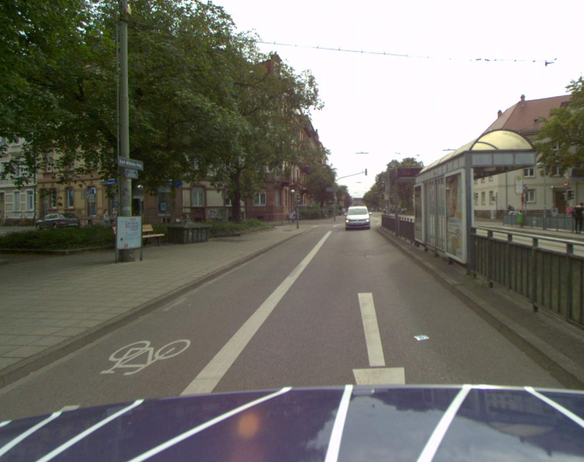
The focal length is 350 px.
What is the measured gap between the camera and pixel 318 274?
9.12m

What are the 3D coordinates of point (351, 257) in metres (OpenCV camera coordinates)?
(2.14, 0.90, 12.01)

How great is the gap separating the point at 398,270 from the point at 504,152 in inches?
151

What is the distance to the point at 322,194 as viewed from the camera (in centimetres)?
5419

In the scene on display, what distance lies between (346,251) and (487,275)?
8.17 metres

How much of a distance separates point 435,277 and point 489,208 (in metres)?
41.5

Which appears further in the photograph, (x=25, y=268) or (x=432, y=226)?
(x=25, y=268)

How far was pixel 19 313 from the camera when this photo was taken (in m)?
6.45

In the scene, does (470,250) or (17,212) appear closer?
(470,250)

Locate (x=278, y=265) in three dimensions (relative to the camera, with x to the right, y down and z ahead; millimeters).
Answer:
(-310, 1038, 10947)

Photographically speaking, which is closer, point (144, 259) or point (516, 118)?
point (144, 259)

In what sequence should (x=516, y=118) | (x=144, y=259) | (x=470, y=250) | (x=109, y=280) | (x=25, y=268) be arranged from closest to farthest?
(x=470, y=250) < (x=109, y=280) < (x=25, y=268) < (x=144, y=259) < (x=516, y=118)

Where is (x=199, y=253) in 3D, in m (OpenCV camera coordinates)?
(-3.19, 0.78, 13.46)

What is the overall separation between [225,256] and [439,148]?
1430 inches

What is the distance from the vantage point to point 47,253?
12659 millimetres

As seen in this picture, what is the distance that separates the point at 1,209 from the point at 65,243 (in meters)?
41.3

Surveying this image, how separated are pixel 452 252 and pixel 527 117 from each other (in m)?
43.2

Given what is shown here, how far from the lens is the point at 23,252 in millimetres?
13610

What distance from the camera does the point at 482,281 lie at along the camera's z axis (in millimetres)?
5650

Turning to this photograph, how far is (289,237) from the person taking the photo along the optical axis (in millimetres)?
20556

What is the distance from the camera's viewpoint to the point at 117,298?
723cm

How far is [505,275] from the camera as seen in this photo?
4.74 metres

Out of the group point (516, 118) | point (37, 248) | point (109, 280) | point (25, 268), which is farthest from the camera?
point (516, 118)
